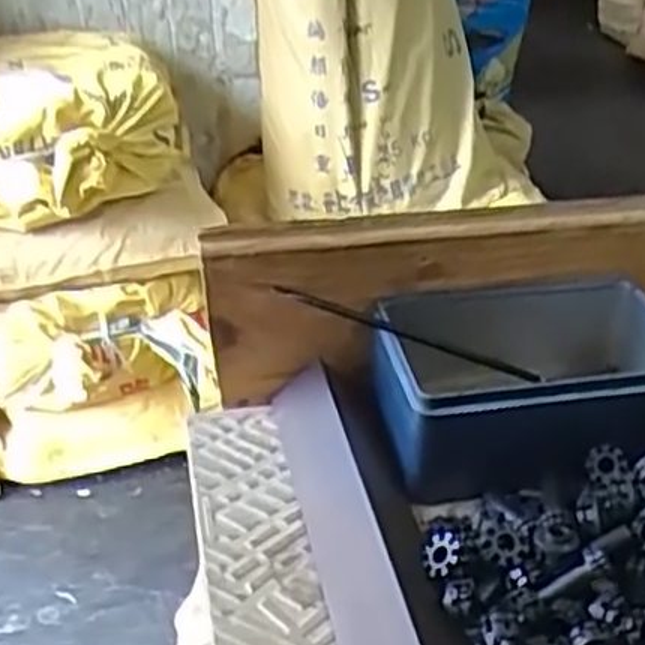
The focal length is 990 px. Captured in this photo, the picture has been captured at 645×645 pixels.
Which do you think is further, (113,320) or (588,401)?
(113,320)

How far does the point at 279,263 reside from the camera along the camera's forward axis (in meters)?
0.496

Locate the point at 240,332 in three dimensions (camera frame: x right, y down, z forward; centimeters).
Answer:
(-4.2, 0.5, 51.2)

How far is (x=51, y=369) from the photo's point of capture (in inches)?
67.06

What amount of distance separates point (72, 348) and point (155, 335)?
0.445 ft

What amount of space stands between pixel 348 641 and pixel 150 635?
116.6 cm

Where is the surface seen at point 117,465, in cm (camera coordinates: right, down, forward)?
(-36.5, 25.7, 180.3)

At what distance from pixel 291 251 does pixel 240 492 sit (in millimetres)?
120

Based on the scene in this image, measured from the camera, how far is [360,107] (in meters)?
1.703

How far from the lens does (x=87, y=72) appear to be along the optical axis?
175.8 cm

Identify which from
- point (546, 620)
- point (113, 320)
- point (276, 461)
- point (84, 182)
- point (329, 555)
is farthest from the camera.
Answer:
point (113, 320)

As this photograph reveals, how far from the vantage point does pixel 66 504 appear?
1785 mm

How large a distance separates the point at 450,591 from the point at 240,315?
18.5cm

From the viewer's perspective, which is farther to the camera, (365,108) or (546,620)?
(365,108)

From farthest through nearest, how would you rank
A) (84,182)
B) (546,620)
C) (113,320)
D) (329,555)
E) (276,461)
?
(113,320) → (84,182) → (276,461) → (329,555) → (546,620)

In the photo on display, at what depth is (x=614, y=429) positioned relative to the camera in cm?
45.4

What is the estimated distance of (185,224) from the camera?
1715 millimetres

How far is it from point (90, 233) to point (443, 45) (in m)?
0.696

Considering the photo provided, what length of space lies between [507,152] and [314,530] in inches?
83.41

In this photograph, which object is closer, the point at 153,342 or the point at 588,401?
the point at 588,401

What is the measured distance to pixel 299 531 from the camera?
447 millimetres

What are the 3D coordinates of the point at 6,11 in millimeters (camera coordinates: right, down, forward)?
(-661, -655, 2156)

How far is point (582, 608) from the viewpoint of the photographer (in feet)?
1.274
